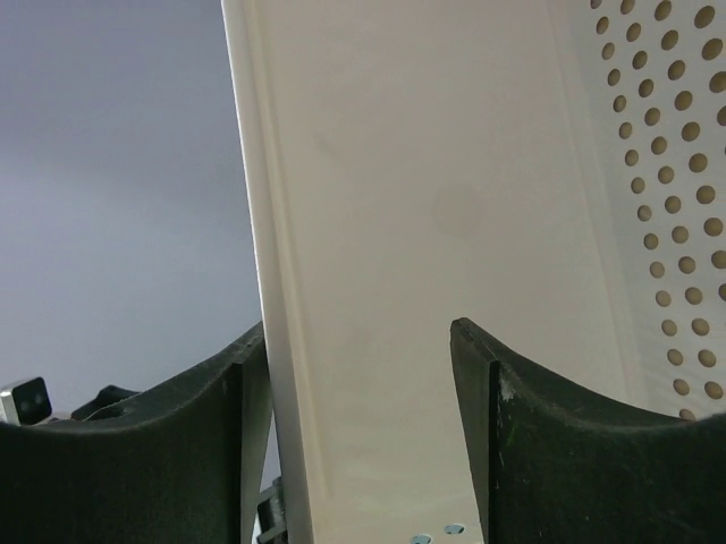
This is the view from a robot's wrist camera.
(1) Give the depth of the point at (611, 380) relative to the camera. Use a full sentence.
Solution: As far as I can tell, the point at (611, 380) is 0.227m from the camera.
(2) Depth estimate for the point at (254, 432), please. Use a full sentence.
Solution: Relative to the camera, the point at (254, 432) sits at a depth of 0.111m.
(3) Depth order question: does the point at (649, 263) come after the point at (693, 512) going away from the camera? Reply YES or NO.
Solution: YES
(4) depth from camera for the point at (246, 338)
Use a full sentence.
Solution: The distance from the camera to the point at (246, 338) is 0.121m.
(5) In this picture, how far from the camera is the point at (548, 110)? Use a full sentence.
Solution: The range from the camera to the point at (548, 110) is 0.224m.
